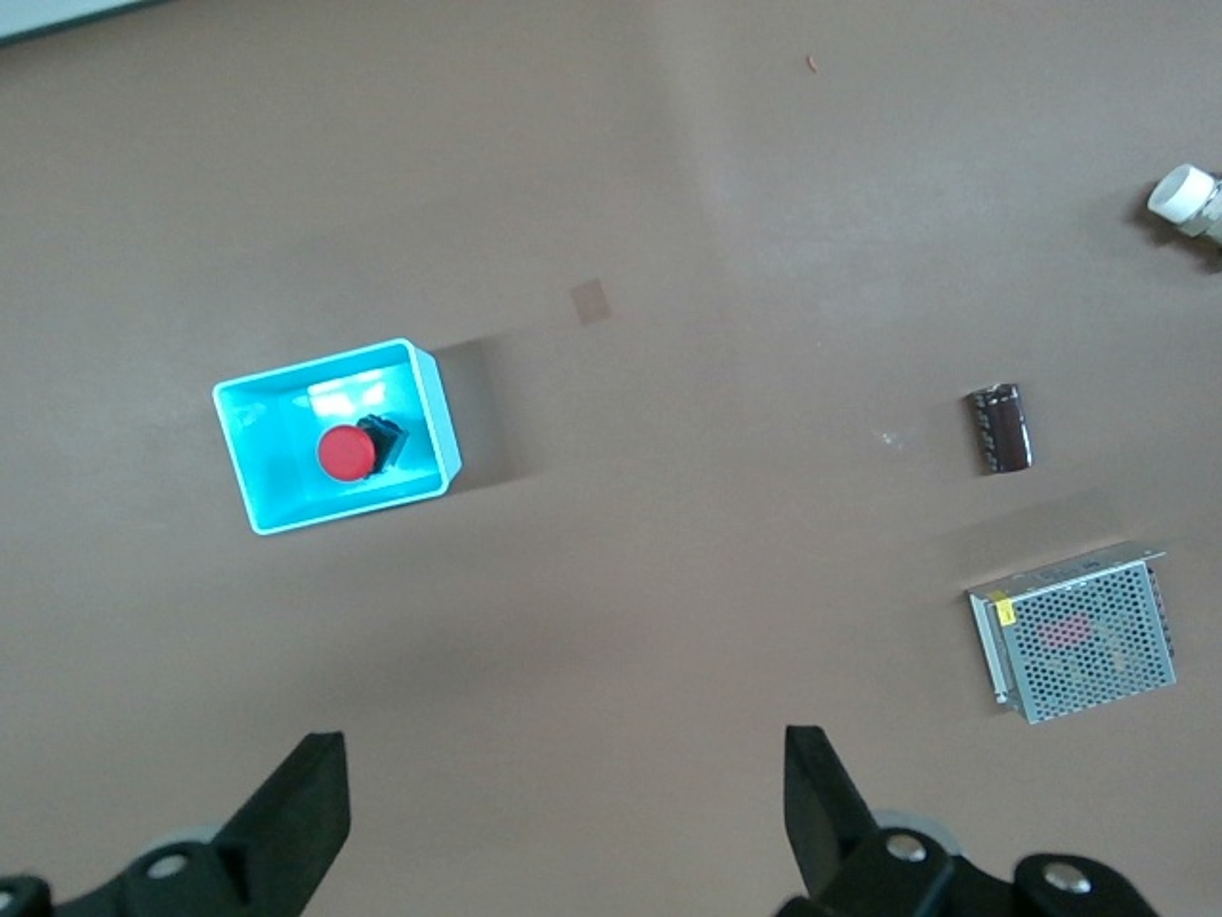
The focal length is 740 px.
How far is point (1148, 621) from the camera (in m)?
0.526
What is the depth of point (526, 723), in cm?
59.3
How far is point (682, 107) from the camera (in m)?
0.531
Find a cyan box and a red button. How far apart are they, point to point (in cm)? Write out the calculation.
Cyan box: pixel (434, 409), depth ≈ 51.4 cm
Red button: pixel (346, 453), depth ≈ 49.3 cm
Gap in the image plane ≈ 6.2 cm
Depth gap = 51.4 − 49.3 = 2.1 cm
Distance = √(gap in the image plane² + depth gap²) = √(6.2² + 2.1²) = 6.5 cm
